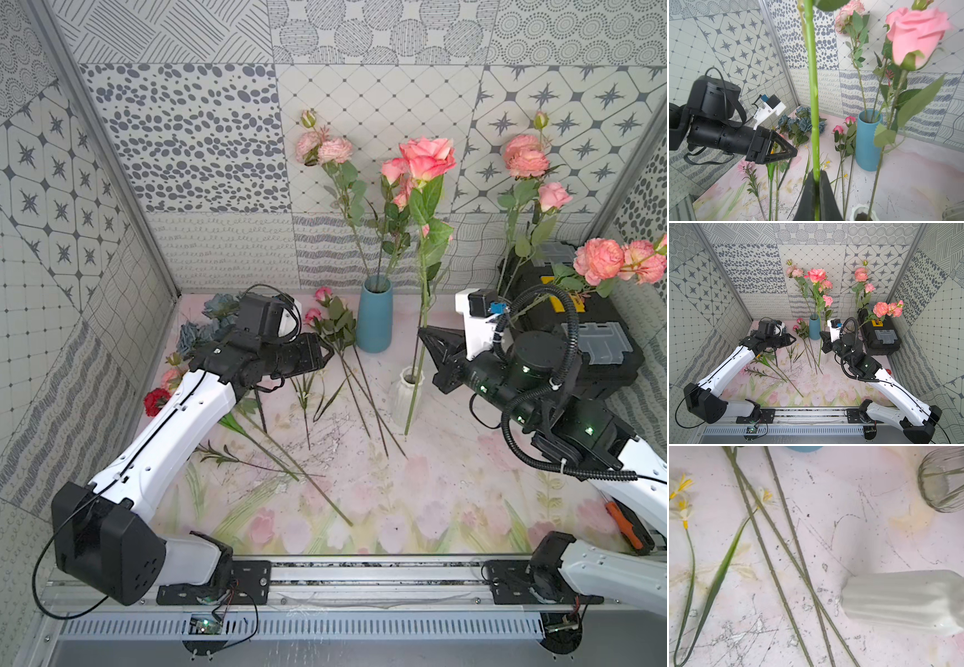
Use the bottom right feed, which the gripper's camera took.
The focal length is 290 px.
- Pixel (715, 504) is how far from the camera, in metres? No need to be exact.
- roughly 0.31 m
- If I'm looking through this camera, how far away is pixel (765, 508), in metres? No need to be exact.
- roughly 0.34 m
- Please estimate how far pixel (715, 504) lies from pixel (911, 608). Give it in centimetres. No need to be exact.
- roughly 22 cm
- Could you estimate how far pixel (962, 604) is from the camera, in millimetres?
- roughly 231 mm
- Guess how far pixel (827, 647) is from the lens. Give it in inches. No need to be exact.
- roughly 14 in
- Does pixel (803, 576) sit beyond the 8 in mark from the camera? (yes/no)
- yes
